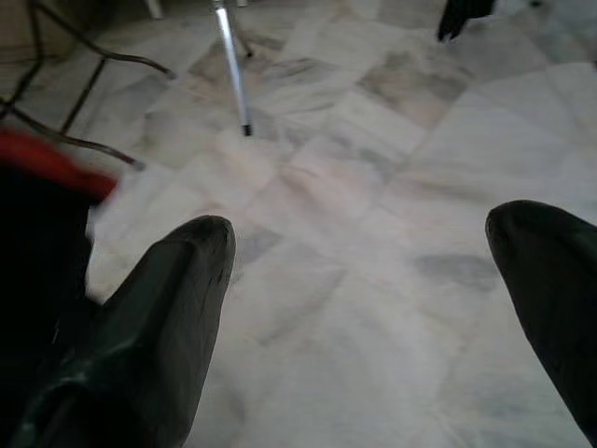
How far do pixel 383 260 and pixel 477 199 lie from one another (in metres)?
0.269

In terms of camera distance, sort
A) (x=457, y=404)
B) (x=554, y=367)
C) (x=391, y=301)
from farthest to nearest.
1. (x=391, y=301)
2. (x=457, y=404)
3. (x=554, y=367)

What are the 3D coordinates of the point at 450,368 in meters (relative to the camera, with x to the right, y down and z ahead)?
(0.282, 0.277, 0.706)

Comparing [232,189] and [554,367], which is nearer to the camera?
[554,367]

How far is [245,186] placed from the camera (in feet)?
3.267

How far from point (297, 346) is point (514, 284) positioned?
720 mm

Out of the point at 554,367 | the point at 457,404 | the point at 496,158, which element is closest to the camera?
the point at 554,367

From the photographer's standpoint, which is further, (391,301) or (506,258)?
(391,301)

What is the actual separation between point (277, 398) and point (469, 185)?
0.642m

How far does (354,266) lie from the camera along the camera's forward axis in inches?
33.00

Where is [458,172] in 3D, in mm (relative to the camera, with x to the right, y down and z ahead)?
(390, -118, 925)

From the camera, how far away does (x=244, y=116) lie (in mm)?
1090

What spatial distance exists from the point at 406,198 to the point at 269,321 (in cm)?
43.0

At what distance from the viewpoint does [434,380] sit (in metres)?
0.695

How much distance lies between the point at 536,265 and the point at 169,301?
0.074 m

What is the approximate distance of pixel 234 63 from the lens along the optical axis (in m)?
1.044

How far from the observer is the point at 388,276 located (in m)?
0.820

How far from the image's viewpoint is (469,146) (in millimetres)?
966

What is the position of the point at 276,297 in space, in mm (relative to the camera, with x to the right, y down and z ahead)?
(-50, 167, 824)

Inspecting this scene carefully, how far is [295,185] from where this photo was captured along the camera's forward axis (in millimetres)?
975

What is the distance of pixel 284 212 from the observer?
93.3 centimetres

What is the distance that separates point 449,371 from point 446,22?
100.4 centimetres

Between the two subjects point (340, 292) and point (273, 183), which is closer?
point (340, 292)
